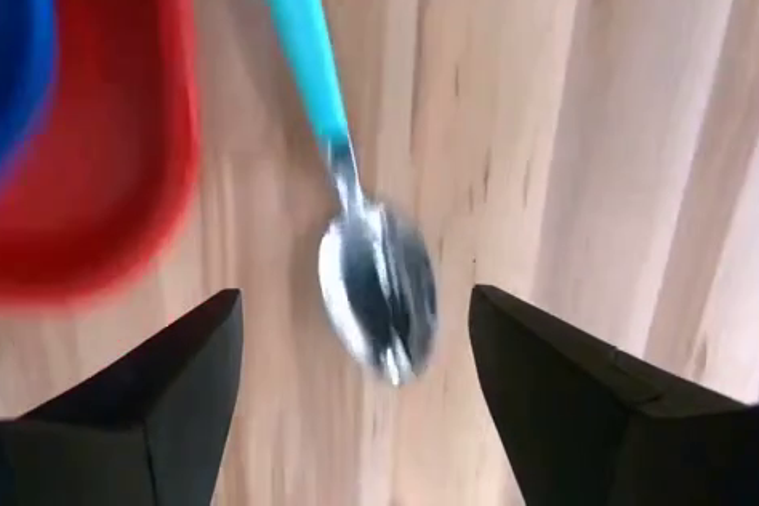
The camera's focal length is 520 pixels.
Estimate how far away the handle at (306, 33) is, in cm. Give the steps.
True size ≈ 1.4 cm
Edge pixels: (281, 40), (327, 28)
Apparent size = √((327 − 281)² + (40 − 28)²) = 48 px
Depth = focal length × true size / apparent size = 520 × 1.4 / 48 = 15.2 cm
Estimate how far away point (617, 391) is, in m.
0.062
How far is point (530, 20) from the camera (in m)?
0.154
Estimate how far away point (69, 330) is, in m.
0.202
